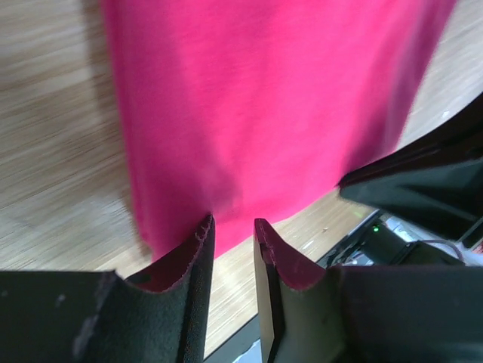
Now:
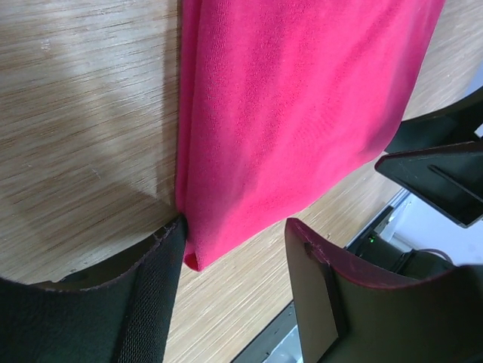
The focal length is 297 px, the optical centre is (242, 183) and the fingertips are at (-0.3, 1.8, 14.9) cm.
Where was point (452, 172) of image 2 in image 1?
[429, 187]
